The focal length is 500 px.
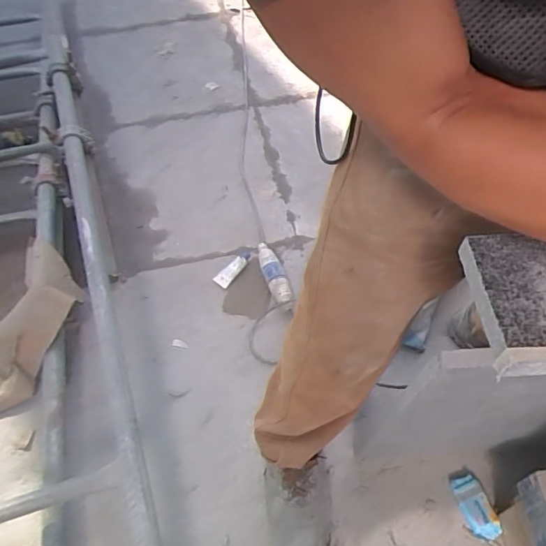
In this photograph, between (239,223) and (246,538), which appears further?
(239,223)

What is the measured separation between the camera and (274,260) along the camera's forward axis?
1.198m

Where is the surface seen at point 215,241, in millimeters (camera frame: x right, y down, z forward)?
(-146, -79, 1273)

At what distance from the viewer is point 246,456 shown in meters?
1.017

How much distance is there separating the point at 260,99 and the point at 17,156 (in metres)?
0.713

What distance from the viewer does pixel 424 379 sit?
0.504 metres

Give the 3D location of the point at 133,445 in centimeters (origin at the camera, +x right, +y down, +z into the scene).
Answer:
(-24.6, 30.3, 88.0)

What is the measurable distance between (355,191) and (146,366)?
694 millimetres

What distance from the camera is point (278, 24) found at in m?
0.274

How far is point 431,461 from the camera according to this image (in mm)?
984

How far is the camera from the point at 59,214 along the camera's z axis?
1.159 metres

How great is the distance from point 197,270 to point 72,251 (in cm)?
29.0

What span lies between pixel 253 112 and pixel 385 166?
113.9 centimetres

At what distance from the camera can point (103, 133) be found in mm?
1326

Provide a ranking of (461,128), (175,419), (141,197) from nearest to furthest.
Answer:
(461,128) → (175,419) → (141,197)

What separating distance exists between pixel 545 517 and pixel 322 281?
1.676 ft

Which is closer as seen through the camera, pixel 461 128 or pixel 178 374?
pixel 461 128

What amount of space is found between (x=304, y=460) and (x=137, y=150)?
95.6 centimetres

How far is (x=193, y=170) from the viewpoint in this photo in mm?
1368

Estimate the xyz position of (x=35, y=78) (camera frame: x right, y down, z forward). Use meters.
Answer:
(-0.685, -0.560, 1.445)

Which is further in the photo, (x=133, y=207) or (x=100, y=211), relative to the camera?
(x=133, y=207)

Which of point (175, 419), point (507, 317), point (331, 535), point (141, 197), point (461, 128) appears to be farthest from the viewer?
point (141, 197)

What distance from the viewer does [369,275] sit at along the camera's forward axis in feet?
1.751
